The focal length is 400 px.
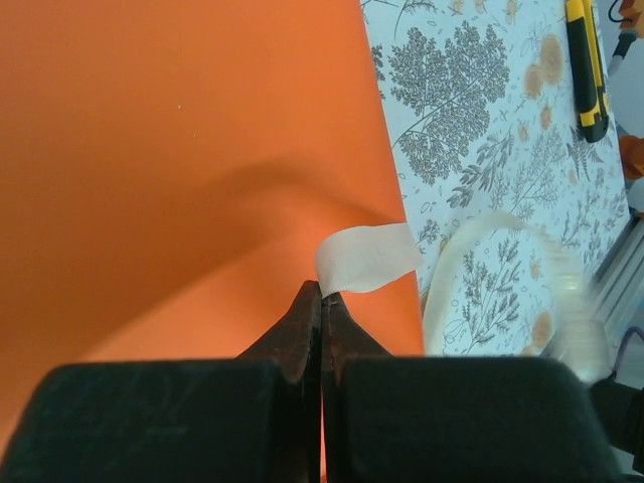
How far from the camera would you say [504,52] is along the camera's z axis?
33.0 cm

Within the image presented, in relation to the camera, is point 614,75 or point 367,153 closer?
point 367,153

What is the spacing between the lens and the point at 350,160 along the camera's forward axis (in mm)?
226

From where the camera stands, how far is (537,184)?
37.5 cm

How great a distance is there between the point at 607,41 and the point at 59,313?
2.092 feet

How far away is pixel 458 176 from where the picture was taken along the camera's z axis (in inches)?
11.98

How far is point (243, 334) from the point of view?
7.63 inches

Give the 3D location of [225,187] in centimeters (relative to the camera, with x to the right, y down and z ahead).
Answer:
(-4.3, -2.6, 18.5)

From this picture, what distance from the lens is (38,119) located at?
144 millimetres

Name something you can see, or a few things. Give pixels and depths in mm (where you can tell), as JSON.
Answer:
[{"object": "ribbon", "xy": [367, 257]}, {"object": "knife", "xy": [586, 60], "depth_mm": 388}]

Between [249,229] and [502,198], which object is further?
[502,198]

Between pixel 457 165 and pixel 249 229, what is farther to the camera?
pixel 457 165

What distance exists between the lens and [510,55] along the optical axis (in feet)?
1.100

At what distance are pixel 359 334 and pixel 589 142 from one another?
44.3cm

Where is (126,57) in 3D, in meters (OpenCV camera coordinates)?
(-0.078, -0.075, 0.158)

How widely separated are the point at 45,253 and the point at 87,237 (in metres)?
0.015

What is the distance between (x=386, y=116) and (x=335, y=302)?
0.575 ft

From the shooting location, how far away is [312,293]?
13.0 centimetres
